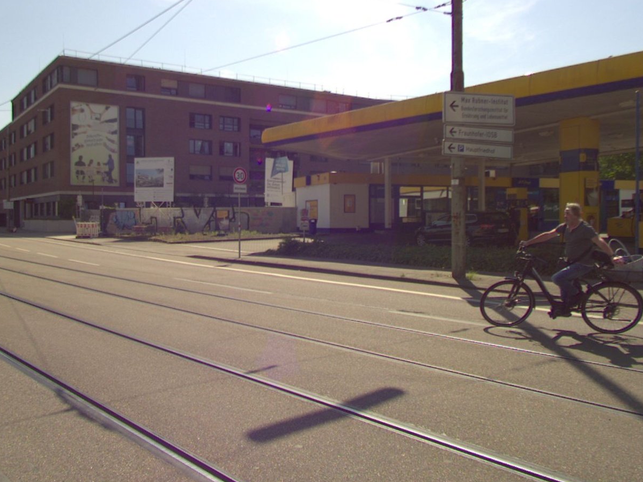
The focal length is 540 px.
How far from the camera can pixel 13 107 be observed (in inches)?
2643

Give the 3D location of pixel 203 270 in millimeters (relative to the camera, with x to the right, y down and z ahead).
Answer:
(-3579, 877, 15990)

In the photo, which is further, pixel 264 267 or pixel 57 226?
pixel 57 226

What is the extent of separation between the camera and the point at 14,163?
6812cm

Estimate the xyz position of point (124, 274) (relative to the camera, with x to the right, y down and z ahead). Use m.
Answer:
(-5.31, 0.90, 13.91)

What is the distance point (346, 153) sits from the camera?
29905mm

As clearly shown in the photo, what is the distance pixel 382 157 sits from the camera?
3230 centimetres

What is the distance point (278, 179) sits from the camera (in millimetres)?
50052

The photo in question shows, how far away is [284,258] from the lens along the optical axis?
20382mm

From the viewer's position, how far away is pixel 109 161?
2102 inches

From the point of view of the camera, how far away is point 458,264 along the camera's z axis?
16084mm

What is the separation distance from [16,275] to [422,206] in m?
30.9

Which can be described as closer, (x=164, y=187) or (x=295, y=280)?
(x=295, y=280)

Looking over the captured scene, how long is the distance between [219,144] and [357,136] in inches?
1581

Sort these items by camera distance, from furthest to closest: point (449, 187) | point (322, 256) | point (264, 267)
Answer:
point (449, 187)
point (322, 256)
point (264, 267)

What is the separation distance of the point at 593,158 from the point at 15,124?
69138 mm

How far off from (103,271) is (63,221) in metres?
39.7

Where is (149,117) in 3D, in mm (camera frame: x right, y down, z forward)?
(-18595, -13106, 55777)

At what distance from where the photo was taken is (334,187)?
3170 cm

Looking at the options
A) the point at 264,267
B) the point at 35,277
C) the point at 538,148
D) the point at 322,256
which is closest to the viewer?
the point at 35,277

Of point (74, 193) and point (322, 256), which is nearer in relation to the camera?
point (322, 256)

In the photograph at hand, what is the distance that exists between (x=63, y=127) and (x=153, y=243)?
2755 centimetres

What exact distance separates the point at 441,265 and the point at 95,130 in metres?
46.3
